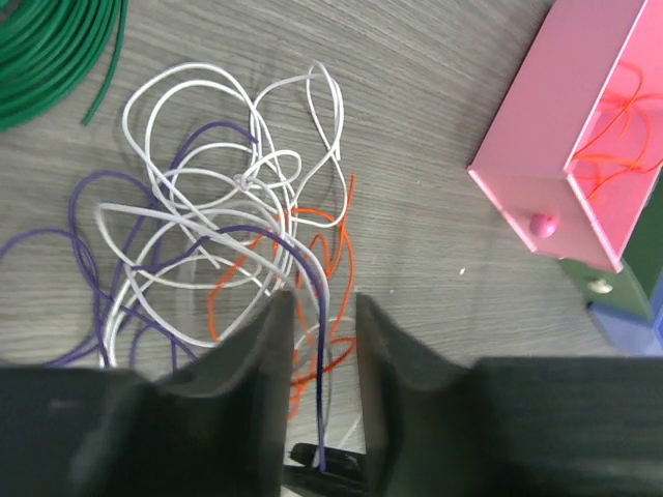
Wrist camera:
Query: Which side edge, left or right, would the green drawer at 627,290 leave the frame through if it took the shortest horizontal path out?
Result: right
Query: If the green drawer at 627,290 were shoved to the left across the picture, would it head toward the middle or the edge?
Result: the middle
